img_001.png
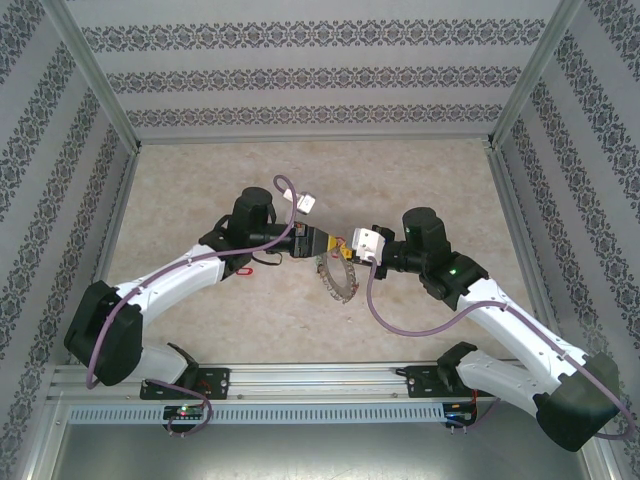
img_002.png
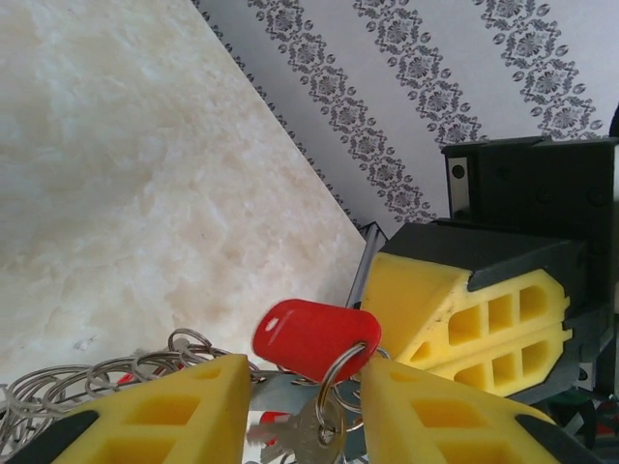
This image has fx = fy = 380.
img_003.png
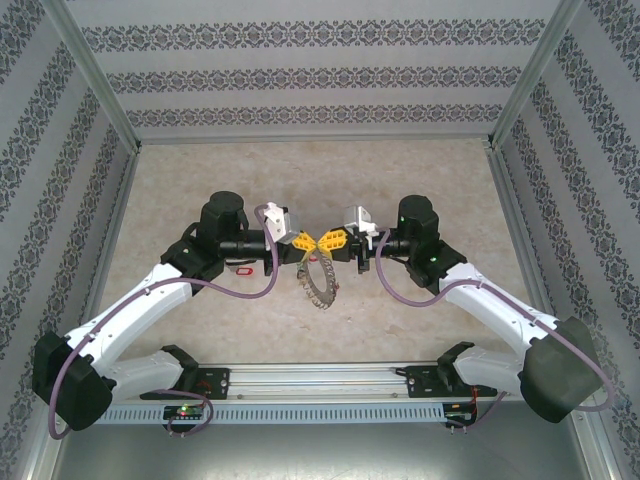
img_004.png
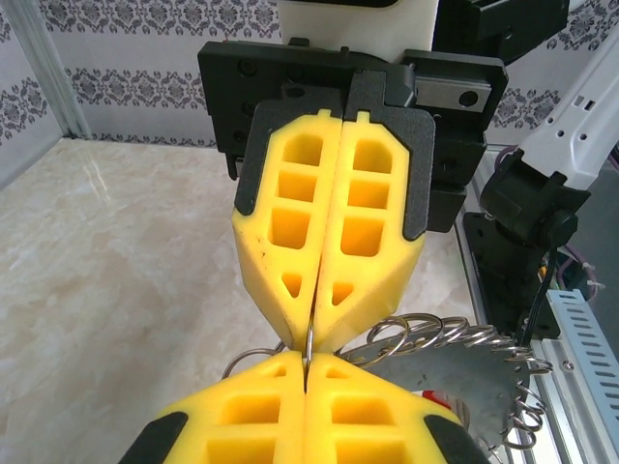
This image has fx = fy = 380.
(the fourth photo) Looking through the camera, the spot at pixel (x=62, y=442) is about 330 mm away.
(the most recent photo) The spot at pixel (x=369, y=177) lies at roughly 102 mm from the camera.
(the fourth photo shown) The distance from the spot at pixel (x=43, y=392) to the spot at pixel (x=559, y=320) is 541 mm.
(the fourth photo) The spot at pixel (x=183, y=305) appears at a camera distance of 437 mm.
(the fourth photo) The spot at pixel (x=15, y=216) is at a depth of 557 mm.
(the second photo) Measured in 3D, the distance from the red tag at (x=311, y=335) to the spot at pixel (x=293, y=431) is 26 mm.
